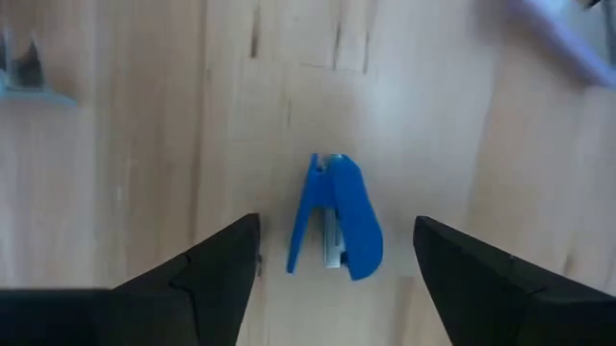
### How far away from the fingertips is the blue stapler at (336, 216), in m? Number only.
0.012

